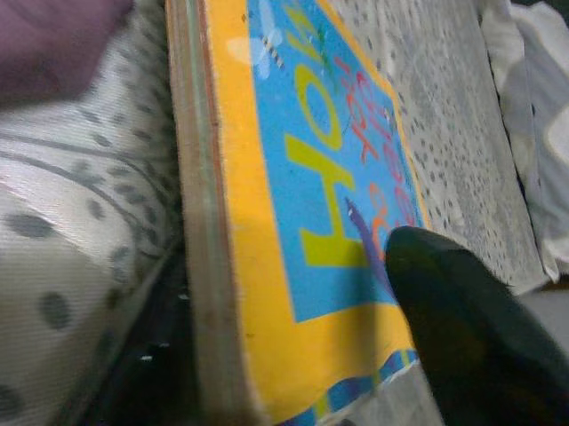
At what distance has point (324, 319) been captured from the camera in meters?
0.087

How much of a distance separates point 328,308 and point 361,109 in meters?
0.108

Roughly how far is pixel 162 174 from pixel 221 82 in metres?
0.029

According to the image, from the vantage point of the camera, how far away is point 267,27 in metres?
0.108

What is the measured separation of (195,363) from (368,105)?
5.99 inches

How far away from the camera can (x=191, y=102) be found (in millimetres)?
81

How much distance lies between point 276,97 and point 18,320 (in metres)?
0.077

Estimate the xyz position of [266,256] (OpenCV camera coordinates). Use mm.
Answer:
(-5, 10, 76)

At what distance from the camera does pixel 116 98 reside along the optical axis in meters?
0.090

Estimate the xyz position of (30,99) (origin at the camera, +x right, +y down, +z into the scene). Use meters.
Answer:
(-0.053, -0.023, 0.074)

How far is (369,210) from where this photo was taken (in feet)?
0.445

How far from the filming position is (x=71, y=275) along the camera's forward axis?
2.89 inches

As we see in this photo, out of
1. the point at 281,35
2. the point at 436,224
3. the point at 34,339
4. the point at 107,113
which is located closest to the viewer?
the point at 34,339

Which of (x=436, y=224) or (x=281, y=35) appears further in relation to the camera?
(x=436, y=224)

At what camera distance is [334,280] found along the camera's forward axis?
9.6 centimetres

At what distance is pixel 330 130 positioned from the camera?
127 millimetres

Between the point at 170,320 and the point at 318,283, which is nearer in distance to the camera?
the point at 170,320

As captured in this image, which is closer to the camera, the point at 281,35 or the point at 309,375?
the point at 309,375

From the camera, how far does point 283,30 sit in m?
0.117

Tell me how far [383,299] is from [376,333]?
0.013 m

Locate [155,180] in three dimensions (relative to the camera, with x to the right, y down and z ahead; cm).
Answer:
(-3.4, -0.8, 9.2)

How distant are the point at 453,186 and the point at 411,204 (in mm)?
122

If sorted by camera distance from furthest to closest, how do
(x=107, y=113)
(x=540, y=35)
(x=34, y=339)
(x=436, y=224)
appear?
(x=540, y=35)
(x=436, y=224)
(x=107, y=113)
(x=34, y=339)
